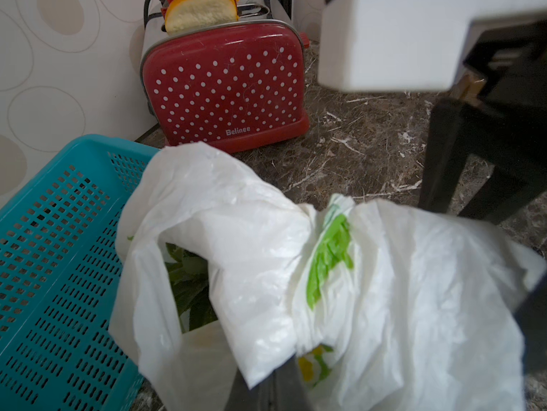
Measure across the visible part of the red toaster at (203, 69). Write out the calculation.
Physical span ~ 23.7 cm
Edge pixels: (140, 70), (303, 69)
Span in the image = sqrt((303 - 140)**2 + (70 - 69)**2) = 163 px
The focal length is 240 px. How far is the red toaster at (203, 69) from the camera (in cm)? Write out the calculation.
Distance from the camera = focal length * physical span / span in the image = 240 * 23.7 / 163 = 34.9 cm
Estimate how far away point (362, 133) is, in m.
0.482
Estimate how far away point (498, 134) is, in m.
0.105
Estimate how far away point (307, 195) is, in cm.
41.2
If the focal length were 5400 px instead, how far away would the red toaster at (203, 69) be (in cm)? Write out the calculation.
Distance from the camera = focal length * physical span / span in the image = 5400 * 23.7 / 163 = 785.2 cm
